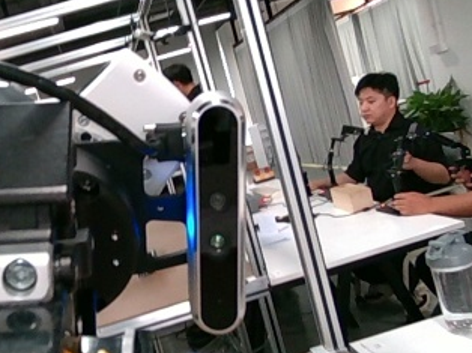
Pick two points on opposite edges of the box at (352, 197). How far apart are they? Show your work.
True size ≈ 18.1 cm
Opposite edges: (333, 201), (370, 194)
Size in pixels = √((370 − 333)² + (201 − 194)²) = 38 px
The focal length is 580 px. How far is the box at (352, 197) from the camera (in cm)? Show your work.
Depth = focal length × true size ÷ size in pixels = 580 × 18.1 ÷ 38 = 276.3 cm
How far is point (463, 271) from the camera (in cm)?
118.3
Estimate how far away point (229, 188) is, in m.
0.20
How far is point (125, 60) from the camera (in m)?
0.24
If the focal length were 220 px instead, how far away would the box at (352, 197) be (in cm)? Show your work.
Depth = focal length × true size ÷ size in pixels = 220 × 18.1 ÷ 38 = 104.8 cm
